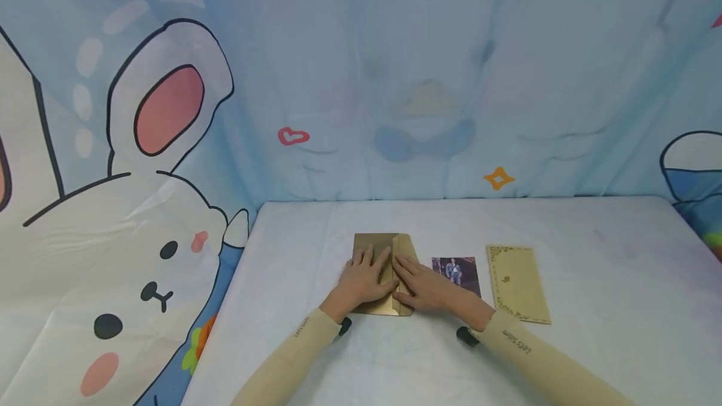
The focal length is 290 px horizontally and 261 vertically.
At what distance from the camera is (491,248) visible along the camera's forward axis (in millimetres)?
685

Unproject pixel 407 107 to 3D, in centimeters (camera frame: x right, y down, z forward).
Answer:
(8.7, -20.3, 57.0)

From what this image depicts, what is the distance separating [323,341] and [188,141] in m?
0.467

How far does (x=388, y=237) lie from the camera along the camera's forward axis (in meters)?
0.739

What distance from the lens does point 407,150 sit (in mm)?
662

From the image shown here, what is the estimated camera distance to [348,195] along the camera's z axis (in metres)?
0.825

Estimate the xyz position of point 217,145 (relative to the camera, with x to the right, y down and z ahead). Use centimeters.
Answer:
(-33.1, -14.8, 64.8)

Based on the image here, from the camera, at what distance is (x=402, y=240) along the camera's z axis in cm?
72.9

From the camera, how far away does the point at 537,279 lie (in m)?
0.629

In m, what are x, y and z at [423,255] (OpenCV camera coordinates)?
(0.143, 0.136, 0.697)

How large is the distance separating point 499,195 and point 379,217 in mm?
315

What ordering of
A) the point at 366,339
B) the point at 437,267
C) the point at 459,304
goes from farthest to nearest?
the point at 437,267, the point at 366,339, the point at 459,304

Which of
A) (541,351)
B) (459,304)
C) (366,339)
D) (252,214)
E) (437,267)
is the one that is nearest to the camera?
(541,351)

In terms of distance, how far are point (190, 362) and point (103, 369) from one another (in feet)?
0.704

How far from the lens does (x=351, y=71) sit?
520 mm

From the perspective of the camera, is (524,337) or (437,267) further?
(437,267)

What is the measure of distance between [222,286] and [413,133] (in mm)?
578

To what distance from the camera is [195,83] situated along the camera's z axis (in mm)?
508

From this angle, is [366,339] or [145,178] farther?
[366,339]

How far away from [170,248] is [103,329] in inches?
6.59

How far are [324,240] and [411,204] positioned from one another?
10.20 inches

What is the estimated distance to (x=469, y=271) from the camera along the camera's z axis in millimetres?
658

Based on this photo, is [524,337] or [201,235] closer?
[524,337]
